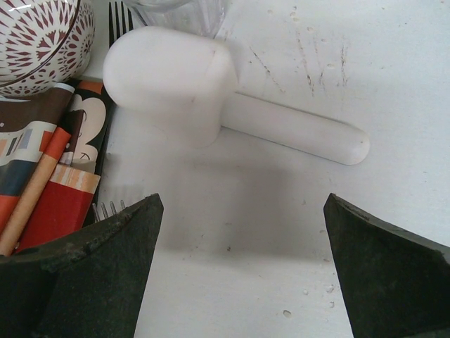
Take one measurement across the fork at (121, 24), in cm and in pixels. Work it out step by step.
True size ≈ 2.1 cm
Edge pixels: (109, 24), (133, 24)
Size in pixels = 133 - 109 = 24 px
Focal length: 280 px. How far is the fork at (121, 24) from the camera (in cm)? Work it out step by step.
Depth = focal length × true size / size in pixels = 280 × 2.1 / 24 = 24.5 cm
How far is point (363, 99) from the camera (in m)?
0.20
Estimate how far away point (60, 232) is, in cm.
17.5
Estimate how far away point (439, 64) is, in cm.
19.4
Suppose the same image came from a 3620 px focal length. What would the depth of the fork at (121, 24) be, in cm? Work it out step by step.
Depth = focal length × true size / size in pixels = 3620 × 2.1 / 24 = 316.8 cm
